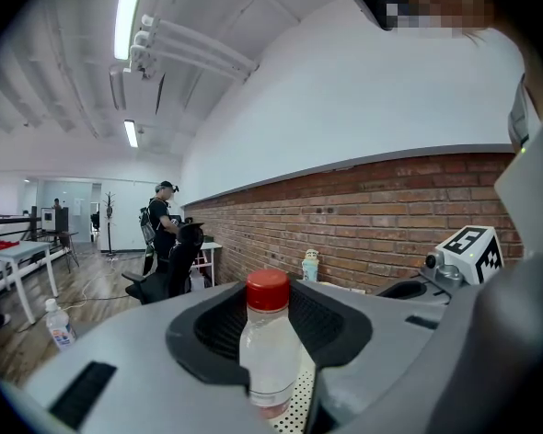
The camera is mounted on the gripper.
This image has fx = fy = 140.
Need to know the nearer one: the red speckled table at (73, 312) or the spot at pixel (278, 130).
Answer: Not found.
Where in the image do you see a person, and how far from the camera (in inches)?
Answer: (161, 222), 54.1 inches
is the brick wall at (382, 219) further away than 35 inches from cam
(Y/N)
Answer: N.
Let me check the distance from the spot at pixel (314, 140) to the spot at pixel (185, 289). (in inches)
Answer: Around 61.4 inches.
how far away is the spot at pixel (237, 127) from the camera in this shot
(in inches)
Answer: Around 51.2 inches.
